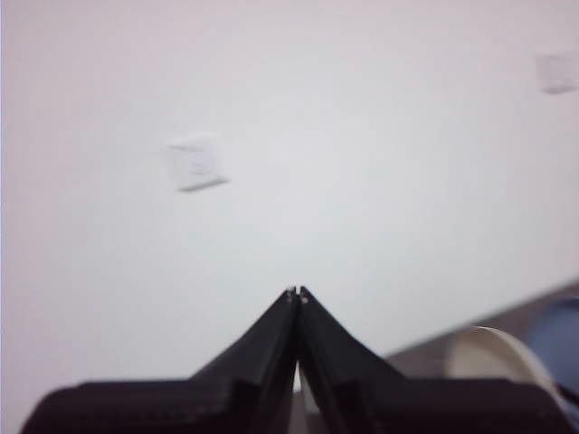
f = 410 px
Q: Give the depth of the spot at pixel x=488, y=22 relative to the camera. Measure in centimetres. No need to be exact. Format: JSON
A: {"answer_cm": 89}
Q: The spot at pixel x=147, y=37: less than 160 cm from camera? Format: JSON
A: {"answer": true}
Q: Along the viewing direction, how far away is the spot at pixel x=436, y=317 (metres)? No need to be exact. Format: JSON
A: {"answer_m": 0.89}
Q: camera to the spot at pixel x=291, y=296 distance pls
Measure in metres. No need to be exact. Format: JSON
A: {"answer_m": 0.12}
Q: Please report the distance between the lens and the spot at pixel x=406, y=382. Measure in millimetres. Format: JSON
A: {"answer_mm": 57}
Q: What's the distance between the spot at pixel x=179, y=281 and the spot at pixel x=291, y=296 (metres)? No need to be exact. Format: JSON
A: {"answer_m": 0.69}
